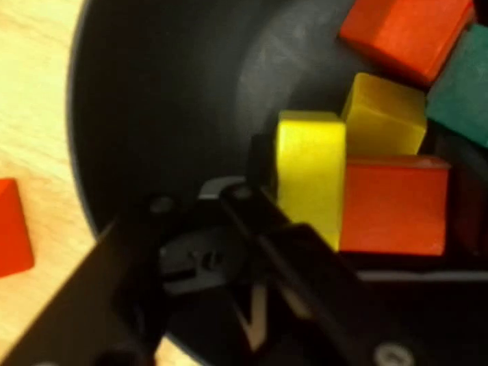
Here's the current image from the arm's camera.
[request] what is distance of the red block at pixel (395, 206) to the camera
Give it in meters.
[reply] Depth: 0.148 meters.
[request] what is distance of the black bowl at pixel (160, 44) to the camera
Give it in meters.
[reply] Depth: 0.164 meters.
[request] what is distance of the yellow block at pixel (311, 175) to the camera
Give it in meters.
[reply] Depth: 0.140 meters.
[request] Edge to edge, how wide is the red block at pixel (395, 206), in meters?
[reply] I'd estimate 0.031 meters.
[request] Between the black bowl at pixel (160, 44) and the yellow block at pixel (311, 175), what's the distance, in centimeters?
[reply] ~6.7 centimeters
